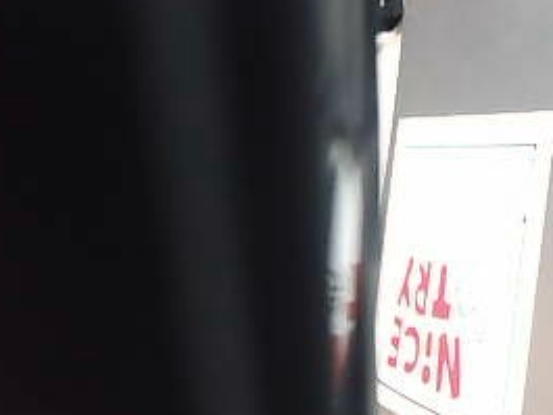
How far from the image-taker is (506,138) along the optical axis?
245 mm

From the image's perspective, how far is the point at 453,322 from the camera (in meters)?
0.26

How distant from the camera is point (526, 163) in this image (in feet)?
0.77

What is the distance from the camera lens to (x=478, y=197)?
255 millimetres

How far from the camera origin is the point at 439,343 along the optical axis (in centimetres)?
26.8

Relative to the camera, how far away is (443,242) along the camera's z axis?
0.27 metres
